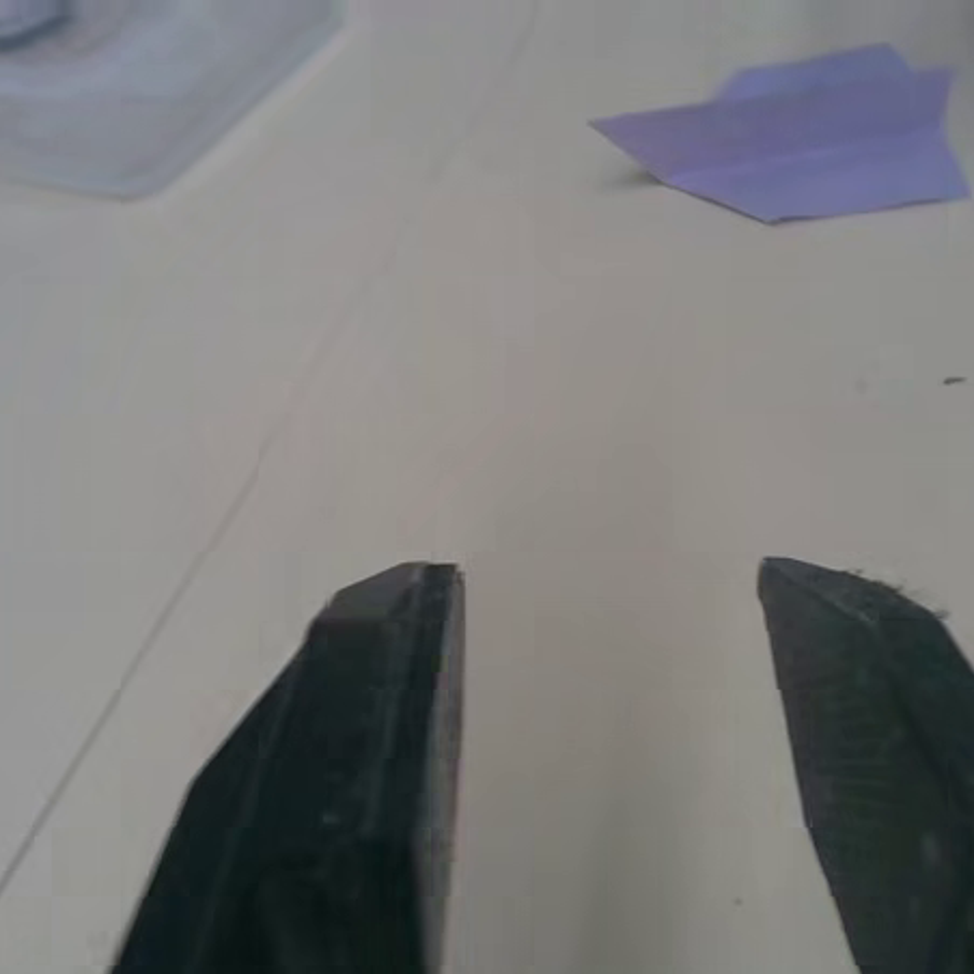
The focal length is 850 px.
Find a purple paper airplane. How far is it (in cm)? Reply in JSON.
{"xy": [794, 158], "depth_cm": 33.8}
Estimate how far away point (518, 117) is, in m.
0.398
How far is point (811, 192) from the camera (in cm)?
32.4
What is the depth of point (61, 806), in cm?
23.0
